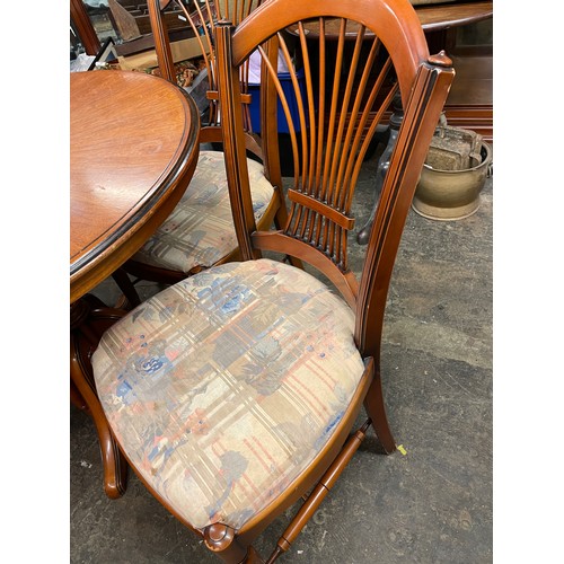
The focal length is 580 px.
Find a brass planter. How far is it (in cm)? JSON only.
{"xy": [451, 190], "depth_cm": 175.7}
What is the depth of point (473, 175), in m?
1.716
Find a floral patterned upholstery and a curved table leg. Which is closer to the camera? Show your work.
Floral patterned upholstery: pixel (228, 385), depth ~ 93.5 cm
Curved table leg: pixel (86, 387), depth ~ 128.3 cm
Depths: 93.5 < 128.3
Closer: floral patterned upholstery
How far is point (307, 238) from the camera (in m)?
1.070
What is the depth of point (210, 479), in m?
0.851
